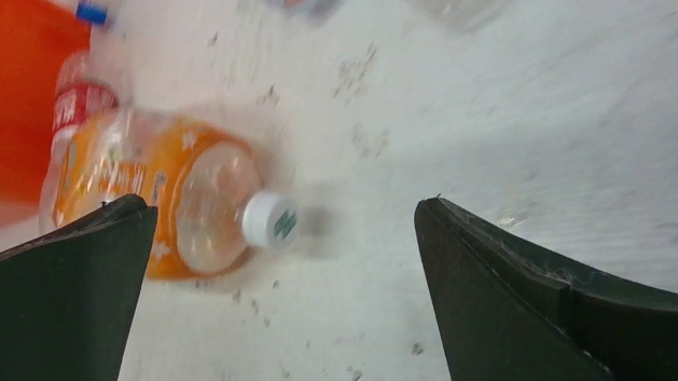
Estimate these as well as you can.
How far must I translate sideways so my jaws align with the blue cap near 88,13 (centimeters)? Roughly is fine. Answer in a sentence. The lateral offset of the blue cap near 88,13 from the gripper fingertips is 21 centimeters to the left.
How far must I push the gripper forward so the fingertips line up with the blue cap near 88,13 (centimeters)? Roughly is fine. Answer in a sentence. Counting only the direction the gripper points, the blue cap near 88,13 is ahead of the jaw tips by 35 centimeters.
